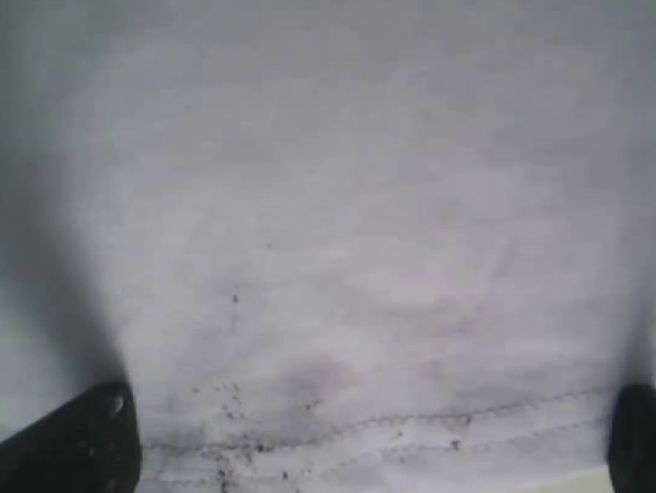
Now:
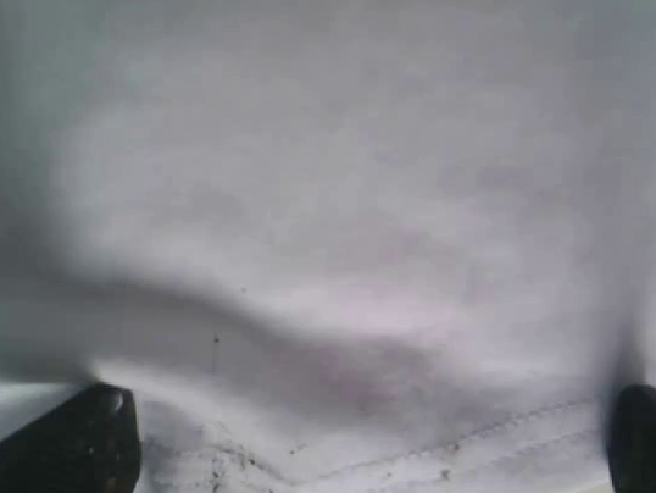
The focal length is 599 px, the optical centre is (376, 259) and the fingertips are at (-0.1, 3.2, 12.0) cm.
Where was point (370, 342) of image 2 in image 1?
[391, 310]
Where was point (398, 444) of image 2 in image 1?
[411, 407]
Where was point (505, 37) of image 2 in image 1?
out of view
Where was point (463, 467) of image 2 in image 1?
[475, 441]
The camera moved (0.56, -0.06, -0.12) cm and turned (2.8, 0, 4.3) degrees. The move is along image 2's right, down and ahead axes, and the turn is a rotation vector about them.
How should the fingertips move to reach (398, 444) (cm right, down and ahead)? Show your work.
Same point in image 1: (411, 407)
Lens distortion: small
With the camera's turn undone = (411, 407) rotated by (-2.8, 0, -4.3) degrees = (424, 435)
Shift in x = 424 - 398 = 26 px
Pixels from centre = 424 - 376 = 48 px
Depth = (focal length * move right - pixels from centre * move ahead) / shift = (599 * 0.56 - 48 * (-0.12)) / 26 = (335.44 - (-5.76)) / 26 = 341.2 / 26 = 13.1 cm
Right of the camera = (x - centre x) * depth / focal length = (398 - 376) * 13.1 / 599 = 0.5 cm
Down from the camera = (y - centre y) * depth / focal length = (444 - 259) * 13.1 / 599 = 4.0 cm
Offset = (right, down, depth) - fingertips = (0.5, 4.0, 13.1) - (-0.1, 3.2, 12.0) = (0.6, 0.8, 1.1) cm
Between the fingers? maybe
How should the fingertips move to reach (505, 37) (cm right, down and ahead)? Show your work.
Same point in image 1: out of view, so can't triangulate
Depth: about 10.4 cm
Right of the camera = (x - centre x) * depth / focal length = (505 - 376) * 10.4 / 599 = 2.2 cm
Down from the camera = (y - centre y) * depth / focal length = (37 - 259) * 10.4 / 599 = -3.9 cm
Offset = (right, down, depth) - fingertips = (2.2, -3.9, 10.4) - (-0.1, 3.2, 12.0) = (2.3, -7.1, -1.6) cm
Between the fingers? no
